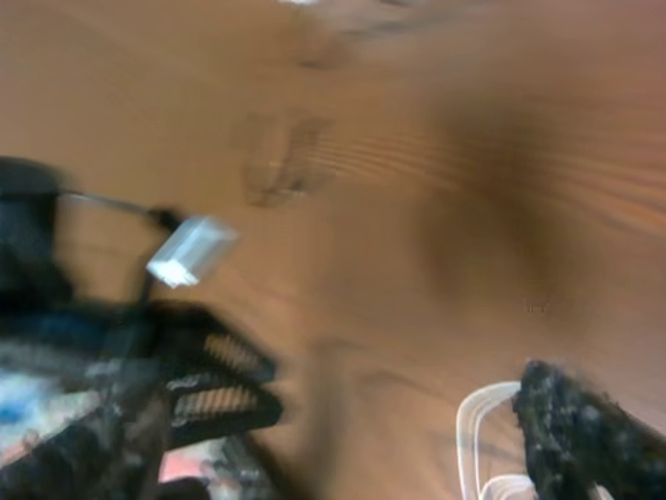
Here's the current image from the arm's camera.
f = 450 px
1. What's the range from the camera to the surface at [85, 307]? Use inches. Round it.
11 in
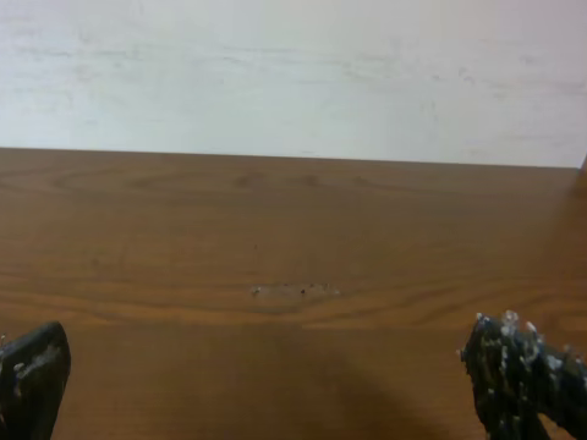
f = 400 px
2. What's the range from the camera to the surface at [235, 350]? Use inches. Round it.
12 in
